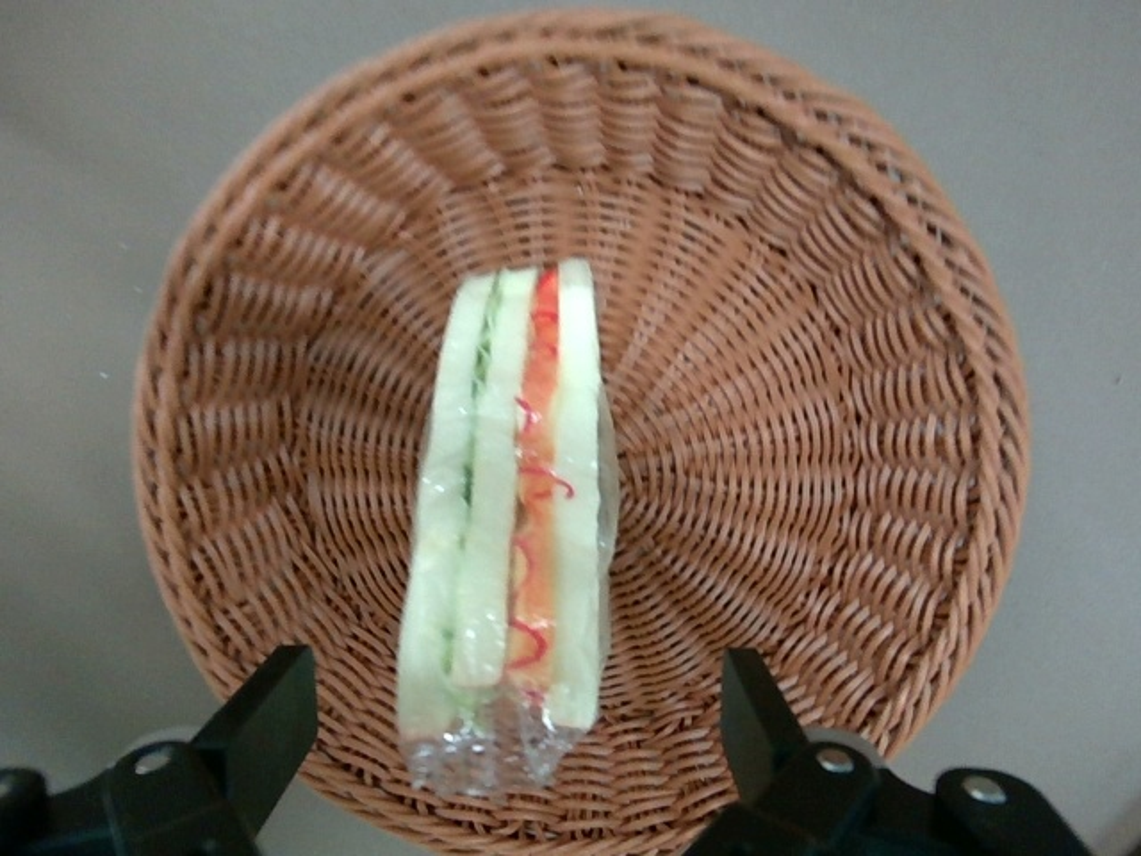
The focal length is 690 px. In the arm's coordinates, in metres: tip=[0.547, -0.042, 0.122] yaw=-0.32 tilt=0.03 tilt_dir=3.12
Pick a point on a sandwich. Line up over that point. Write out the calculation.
Sandwich: at (507, 535)
Going straight down, the gripper lands at: (524, 654)
Offset right in the image ≈ -0.006 m
Offset up in the image ≈ 0.023 m
Image right, in the arm's axes = (cos(yaw), sin(yaw)) = (cos(-0.32), sin(-0.32)) = (0.949, -0.315)
Image up, in the arm's axes = (-sin(yaw), cos(yaw)) = (0.315, 0.949)
Move = offset right × image right + offset up × image up = -0.006 × (0.949, -0.315) + 0.023 × (0.315, 0.949) = (0.002, 0.024) m
Goal = tip + move = (0.547, -0.042) + (0.002, 0.024) = (0.549, -0.018) m
Length of the move = √(0.002² + 0.024²) = 0.024 m
Lined up already (within 0.02 m)? 0.024 ≥ 0.02, so no
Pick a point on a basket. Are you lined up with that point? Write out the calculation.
Basket: at (803, 391)
Going straight down, the gripper lands at: (524, 654)
Offset right in the image ≈ 0.096 m
Offset up in the image ≈ 0.051 m
Image right, in the arm's axes = (cos(yaw), sin(yaw)) = (cos(-0.32), sin(-0.32)) = (0.949, -0.315)
Image up, in the arm's axes = (-sin(yaw), cos(yaw)) = (0.315, 0.949)
Move = offset right × image right + offset up × image up = 0.096 × (0.949, -0.315) + 0.051 × (0.315, 0.949) = (0.107, 0.018) m
Goal = tip + move = (0.547, -0.042) + (0.107, 0.018) = (0.654, -0.024) m
Length of the move = √(0.107² + 0.018²) = 0.109 m
Lined up (within 0.02 m)? 0.109 ≥ 0.02, so no
